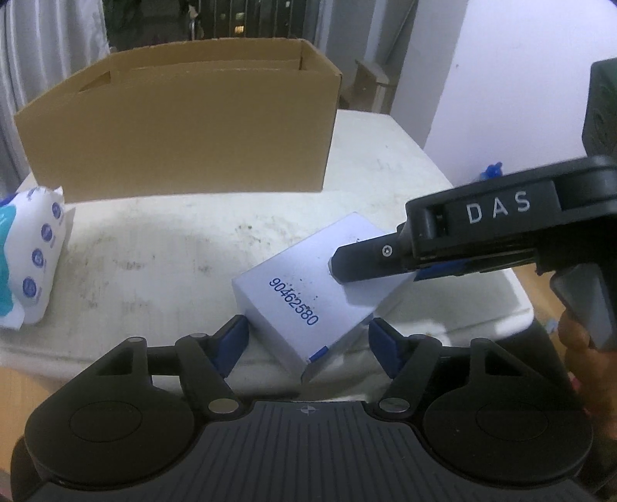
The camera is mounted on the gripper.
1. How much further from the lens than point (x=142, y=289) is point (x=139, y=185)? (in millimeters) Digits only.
37
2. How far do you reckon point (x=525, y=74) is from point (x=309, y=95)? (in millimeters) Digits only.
1057
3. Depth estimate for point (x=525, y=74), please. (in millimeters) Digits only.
662
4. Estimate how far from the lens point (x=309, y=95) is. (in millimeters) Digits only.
172
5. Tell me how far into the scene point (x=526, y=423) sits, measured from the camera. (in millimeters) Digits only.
41
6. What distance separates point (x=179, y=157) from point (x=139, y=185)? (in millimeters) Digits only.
47
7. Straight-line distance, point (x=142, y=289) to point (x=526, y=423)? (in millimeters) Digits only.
200
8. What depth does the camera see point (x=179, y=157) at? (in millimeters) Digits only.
189
